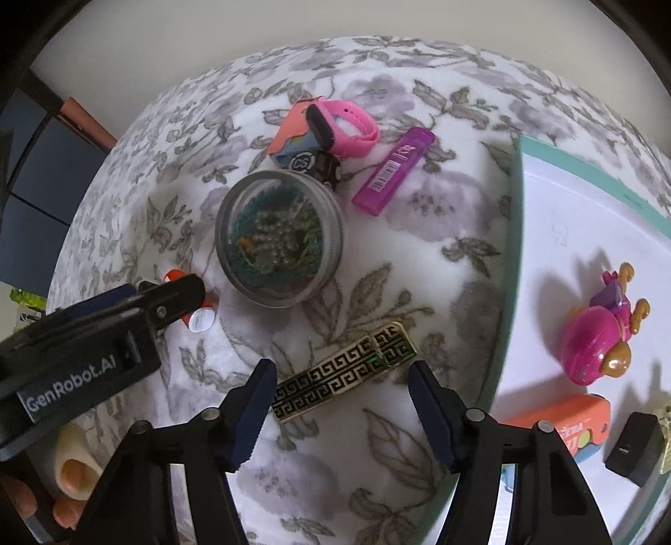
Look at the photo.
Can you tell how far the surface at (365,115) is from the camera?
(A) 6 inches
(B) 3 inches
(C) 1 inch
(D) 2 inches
(A) 6 inches
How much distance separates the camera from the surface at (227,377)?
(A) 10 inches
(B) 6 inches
(B) 6 inches
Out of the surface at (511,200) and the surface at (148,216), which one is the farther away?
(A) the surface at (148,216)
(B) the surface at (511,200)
(A) the surface at (148,216)
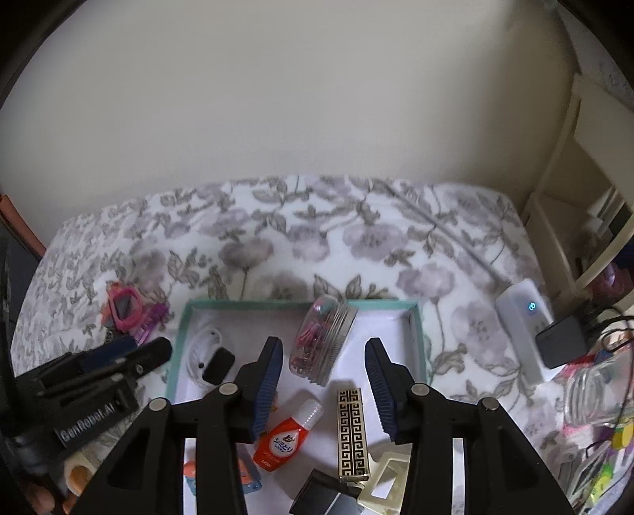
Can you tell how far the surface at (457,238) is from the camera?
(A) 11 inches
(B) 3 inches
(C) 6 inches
(A) 11 inches
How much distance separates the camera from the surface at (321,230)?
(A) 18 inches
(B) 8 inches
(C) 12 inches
(C) 12 inches
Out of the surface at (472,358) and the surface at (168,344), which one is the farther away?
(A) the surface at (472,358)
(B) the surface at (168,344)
(A) the surface at (472,358)
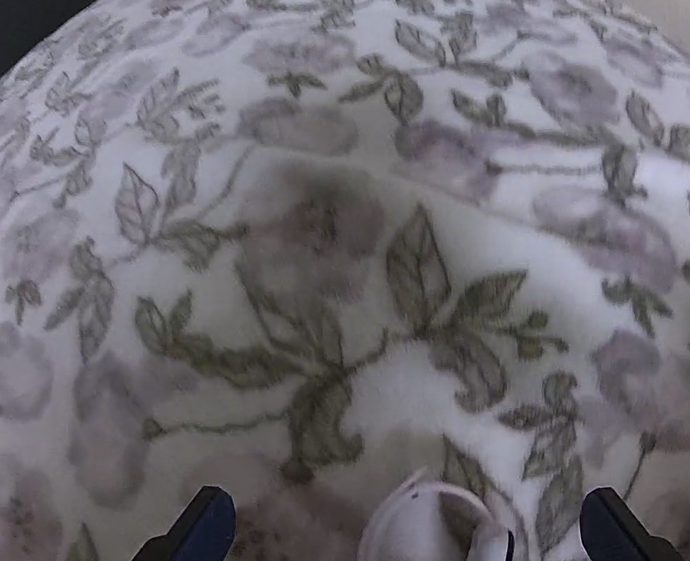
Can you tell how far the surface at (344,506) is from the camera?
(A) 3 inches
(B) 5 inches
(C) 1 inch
(B) 5 inches
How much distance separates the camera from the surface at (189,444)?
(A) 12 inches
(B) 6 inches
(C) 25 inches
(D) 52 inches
(B) 6 inches
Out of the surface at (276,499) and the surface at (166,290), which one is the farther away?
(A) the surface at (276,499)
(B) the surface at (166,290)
(B) the surface at (166,290)
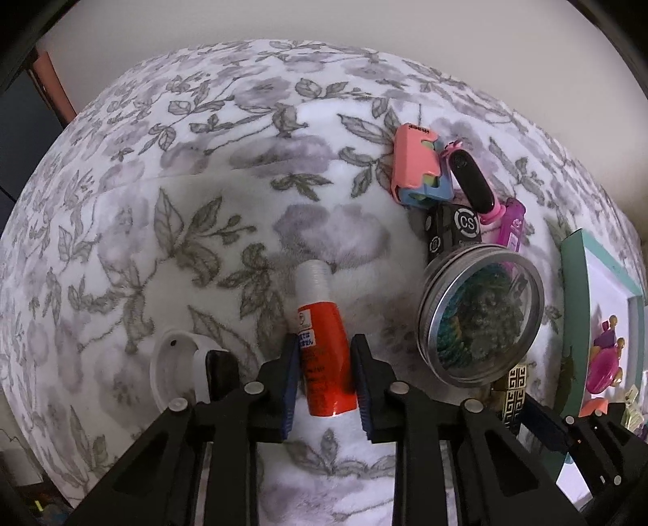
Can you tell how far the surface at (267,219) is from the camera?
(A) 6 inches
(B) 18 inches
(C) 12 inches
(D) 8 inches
(A) 6 inches
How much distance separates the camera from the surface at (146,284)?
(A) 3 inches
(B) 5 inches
(B) 5 inches
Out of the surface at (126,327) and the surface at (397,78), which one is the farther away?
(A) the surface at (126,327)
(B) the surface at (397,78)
(B) the surface at (397,78)
